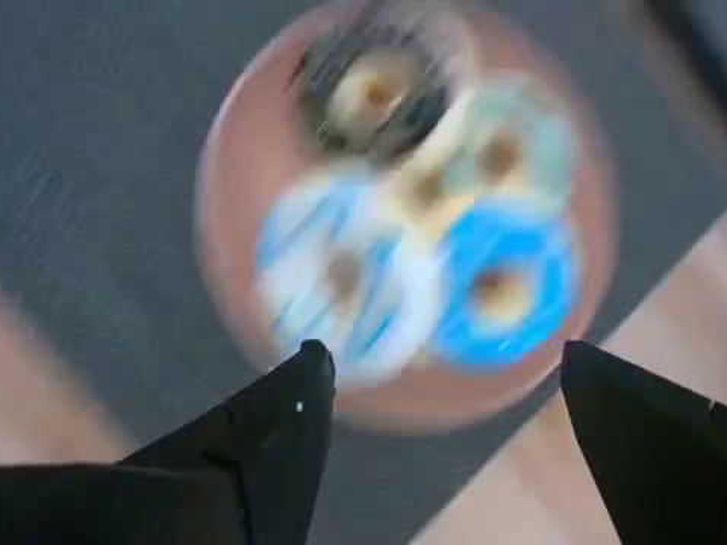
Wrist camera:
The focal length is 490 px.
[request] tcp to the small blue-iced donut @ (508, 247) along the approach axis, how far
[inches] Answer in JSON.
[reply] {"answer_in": 3.8}
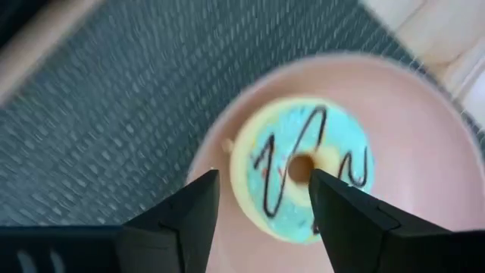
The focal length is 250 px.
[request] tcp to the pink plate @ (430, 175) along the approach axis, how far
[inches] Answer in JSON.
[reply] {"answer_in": 2.1}
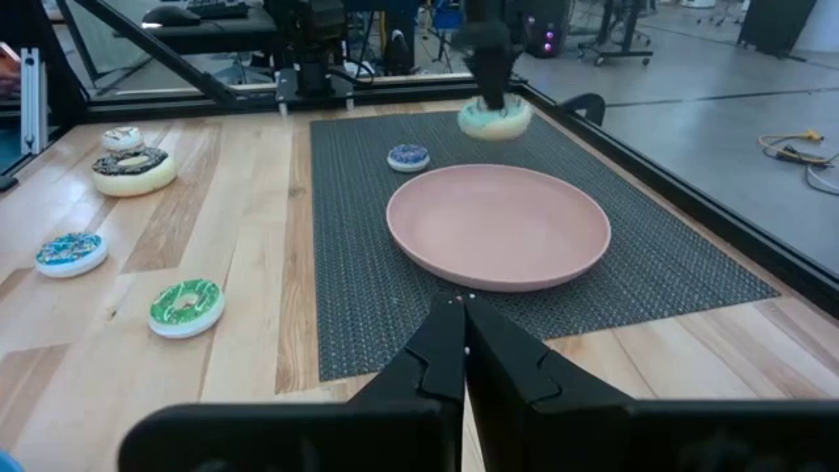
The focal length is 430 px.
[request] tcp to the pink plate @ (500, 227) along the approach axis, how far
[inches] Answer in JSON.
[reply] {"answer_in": 11.1}
